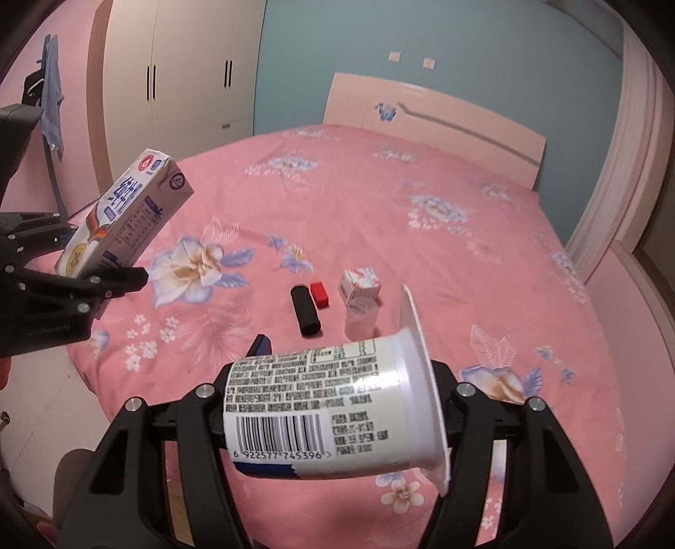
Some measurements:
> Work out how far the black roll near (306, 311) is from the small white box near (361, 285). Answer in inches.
roughly 3.8 in
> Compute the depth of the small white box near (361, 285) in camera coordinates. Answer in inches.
About 16.5 in from the camera.
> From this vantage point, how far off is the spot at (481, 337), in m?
That's 0.410 m.
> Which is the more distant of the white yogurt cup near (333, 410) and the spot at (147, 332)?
The spot at (147, 332), I'd say.
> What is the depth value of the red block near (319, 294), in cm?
Around 43.7 cm.
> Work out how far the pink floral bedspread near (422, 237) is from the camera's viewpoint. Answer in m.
The camera is 0.659 m from the pink floral bedspread near (422, 237).
